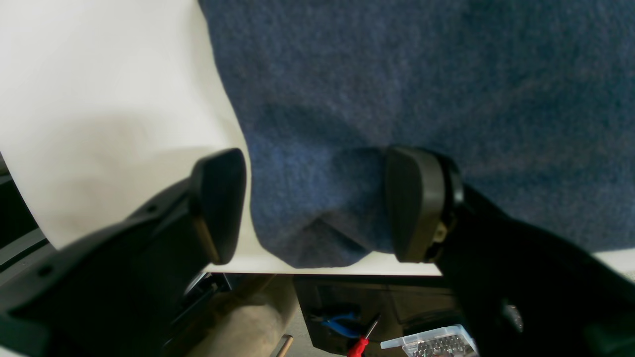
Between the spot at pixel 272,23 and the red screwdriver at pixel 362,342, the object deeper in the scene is the red screwdriver at pixel 362,342.
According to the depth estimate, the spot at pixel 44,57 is 17 cm from the camera.
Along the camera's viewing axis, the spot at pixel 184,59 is 14 cm out.
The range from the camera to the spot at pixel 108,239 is 6 cm.
